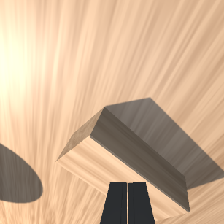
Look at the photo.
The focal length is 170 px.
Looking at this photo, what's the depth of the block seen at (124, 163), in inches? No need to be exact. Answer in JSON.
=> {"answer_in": 5}
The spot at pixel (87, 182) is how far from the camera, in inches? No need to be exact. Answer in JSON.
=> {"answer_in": 6}
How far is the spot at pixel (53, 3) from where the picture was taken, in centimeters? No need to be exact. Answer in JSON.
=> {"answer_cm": 11}
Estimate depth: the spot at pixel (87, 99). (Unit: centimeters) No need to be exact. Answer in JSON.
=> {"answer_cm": 14}
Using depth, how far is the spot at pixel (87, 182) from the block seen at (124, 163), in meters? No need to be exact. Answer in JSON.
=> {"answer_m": 0.04}
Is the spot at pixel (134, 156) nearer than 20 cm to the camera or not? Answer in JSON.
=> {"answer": true}
